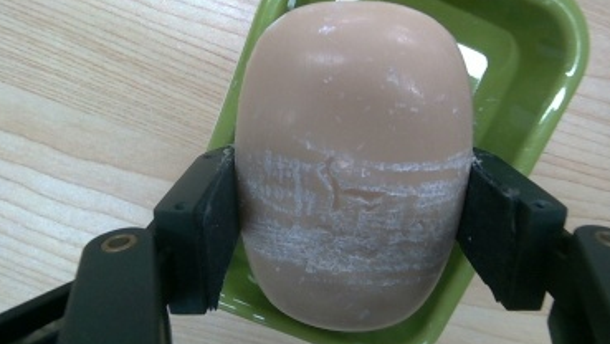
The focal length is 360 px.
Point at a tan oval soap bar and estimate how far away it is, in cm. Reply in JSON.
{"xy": [354, 143], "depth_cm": 7.7}
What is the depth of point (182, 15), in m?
0.133
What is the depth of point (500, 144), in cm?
12.1
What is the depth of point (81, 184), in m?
0.148
